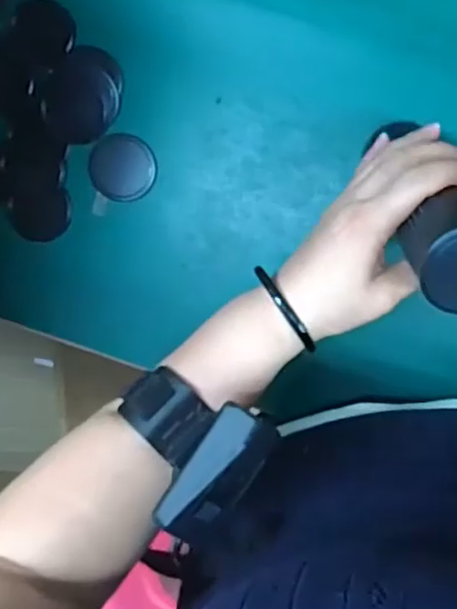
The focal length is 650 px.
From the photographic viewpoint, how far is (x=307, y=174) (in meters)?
0.49

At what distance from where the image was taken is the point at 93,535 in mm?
343

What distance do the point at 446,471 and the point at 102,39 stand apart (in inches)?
15.56

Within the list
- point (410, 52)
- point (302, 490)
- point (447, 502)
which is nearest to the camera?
point (447, 502)

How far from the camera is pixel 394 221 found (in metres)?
0.35

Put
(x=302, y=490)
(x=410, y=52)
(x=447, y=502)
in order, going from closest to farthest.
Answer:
(x=447, y=502) → (x=302, y=490) → (x=410, y=52)

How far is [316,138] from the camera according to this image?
19.50 inches

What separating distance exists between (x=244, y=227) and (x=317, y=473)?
8.11 inches

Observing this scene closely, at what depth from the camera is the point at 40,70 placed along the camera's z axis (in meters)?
0.51

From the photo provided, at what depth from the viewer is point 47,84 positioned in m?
0.51

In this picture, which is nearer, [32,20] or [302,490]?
[302,490]

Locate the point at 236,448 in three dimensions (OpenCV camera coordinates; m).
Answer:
(0.005, 0.070, 0.328)

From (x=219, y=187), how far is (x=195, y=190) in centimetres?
1.9

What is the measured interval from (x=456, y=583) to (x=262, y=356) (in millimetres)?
180

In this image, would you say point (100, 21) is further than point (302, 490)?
Yes

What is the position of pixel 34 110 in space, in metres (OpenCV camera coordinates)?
(-0.148, -0.151, 0.516)

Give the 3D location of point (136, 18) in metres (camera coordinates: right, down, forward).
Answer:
(-0.069, -0.218, 0.494)

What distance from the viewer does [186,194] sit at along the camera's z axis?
1.698 feet

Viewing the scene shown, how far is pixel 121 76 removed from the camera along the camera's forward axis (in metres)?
0.51

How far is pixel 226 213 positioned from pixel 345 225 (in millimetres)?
165

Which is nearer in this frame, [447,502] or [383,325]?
[447,502]

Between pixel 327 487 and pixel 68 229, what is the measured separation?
0.985ft

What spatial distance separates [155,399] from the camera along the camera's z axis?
0.36 m
